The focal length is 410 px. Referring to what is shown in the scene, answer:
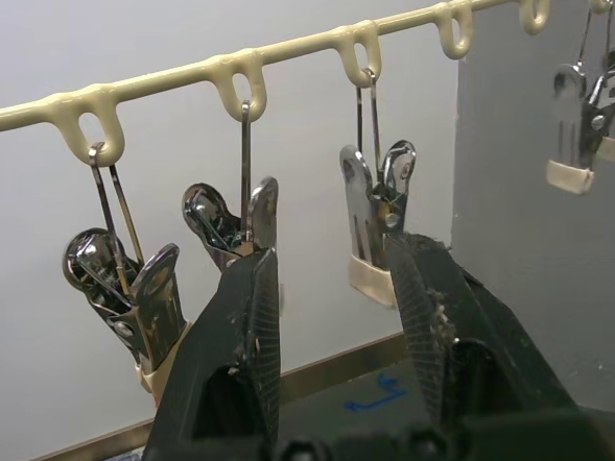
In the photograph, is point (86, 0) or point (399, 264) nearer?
point (399, 264)

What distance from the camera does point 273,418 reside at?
0.076 m

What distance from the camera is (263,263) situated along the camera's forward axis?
0.306 ft

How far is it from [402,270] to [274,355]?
0.032 meters

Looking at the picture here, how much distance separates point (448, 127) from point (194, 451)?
2.677 ft

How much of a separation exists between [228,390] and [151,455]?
0.014m

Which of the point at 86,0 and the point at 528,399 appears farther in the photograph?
the point at 86,0

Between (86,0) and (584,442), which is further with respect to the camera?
(86,0)

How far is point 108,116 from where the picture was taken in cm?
15.3

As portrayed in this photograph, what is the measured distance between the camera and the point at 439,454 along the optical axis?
0.054m

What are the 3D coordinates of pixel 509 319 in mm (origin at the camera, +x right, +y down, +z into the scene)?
(34, 15, 71)

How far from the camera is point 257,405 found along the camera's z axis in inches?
2.70

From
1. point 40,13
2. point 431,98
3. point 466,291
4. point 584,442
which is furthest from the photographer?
point 431,98

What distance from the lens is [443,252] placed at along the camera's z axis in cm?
8.6

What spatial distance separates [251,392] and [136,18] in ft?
2.073

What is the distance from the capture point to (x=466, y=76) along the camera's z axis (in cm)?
75.2

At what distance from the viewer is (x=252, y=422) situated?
6.9cm

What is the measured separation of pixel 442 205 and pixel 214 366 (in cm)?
84.1

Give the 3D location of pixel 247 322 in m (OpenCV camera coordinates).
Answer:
(-0.010, 0.016, 0.073)

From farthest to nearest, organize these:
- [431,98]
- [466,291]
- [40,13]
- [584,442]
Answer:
[431,98]
[40,13]
[466,291]
[584,442]

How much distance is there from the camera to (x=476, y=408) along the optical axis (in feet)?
0.225

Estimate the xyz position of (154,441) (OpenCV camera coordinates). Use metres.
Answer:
(-0.024, 0.033, 0.064)
